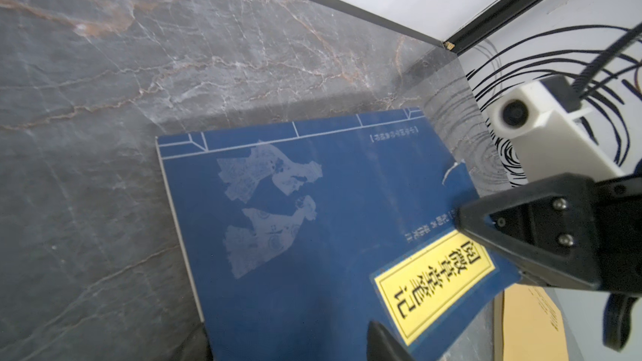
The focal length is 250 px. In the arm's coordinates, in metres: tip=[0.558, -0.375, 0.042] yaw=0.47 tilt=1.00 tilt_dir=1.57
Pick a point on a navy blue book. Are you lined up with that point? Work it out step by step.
Navy blue book: at (285, 252)
Spot straight below the gripper: (282, 329)
Gap right in the picture ~ 0.002 m
Gap up in the picture ~ 0.028 m
Picture right, in the arm's axes = (cos(yaw), sin(yaw)) = (cos(0.47), sin(0.47)) = (0.892, 0.453)
Picture up, in the arm's axes = (-sin(yaw), cos(yaw)) = (-0.453, 0.892)
Move = gap right * picture right + gap up * picture up = 0.002 * (0.892, 0.453) + 0.028 * (-0.453, 0.892) = (-0.011, 0.026) m
New position = tip + move = (0.558, -0.375) + (-0.011, 0.026) = (0.547, -0.349) m
Length of the move = sqrt((-0.011)**2 + 0.026**2) = 0.028 m
Lined up (within 0.02 m)? 0.028 >= 0.02, so no
